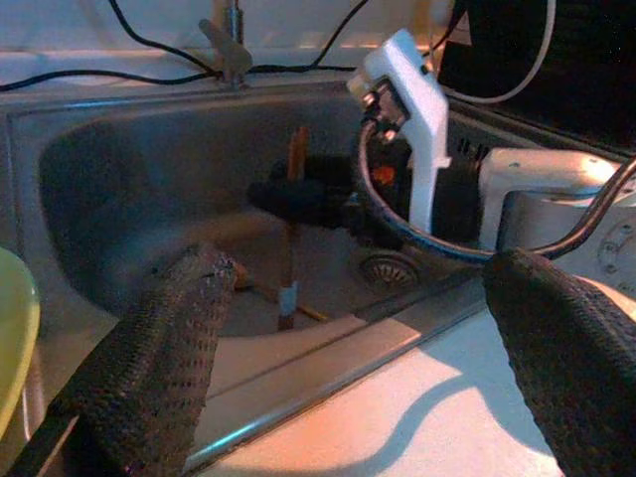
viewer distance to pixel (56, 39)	43.9 cm
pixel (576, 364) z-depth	6.7 cm
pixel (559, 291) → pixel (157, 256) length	46.7 cm
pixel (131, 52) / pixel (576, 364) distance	54.8 cm
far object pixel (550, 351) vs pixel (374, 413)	pixel (374, 413)
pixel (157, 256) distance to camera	47.7 cm
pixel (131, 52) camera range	47.8 cm
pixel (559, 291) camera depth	7.5 cm
